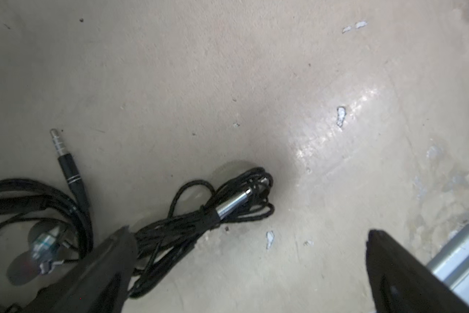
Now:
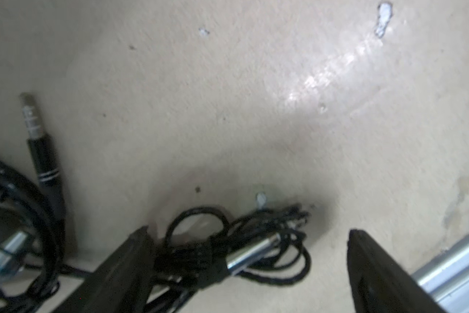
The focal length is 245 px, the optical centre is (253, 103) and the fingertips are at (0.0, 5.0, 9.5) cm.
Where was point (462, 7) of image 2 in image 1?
[387, 109]
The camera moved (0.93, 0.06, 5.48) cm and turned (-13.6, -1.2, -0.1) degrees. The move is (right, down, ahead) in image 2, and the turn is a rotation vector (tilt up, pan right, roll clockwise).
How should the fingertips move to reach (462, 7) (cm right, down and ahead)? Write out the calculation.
In image 1: (387, 109)
Lens distortion: small
Without the rotation = (387, 109) rotated by (13.6, 1.2, 0.1) degrees = (397, 50)
Disparity in x = 397 - 462 = -65 px
Pixels from centre = 397 - 253 = 144 px
Depth = (focal length * move right - pixels from centre * move ahead) / disparity = (245 * 0.93 - 144 * 5.48) / (-65) = (227.85 - 789.12) / (-65) = -561.27 / (-65) = 8.6 cm
Right of the camera ≈ 7.4 cm
Down from the camera ≈ -3.2 cm
From the fingertips = (right, down, depth) - fingertips = (7.4, -3.2, 8.6) - (0.0, 5.0, 9.5) = (7.4, -8.2, -0.9) cm
Between the fingers? no
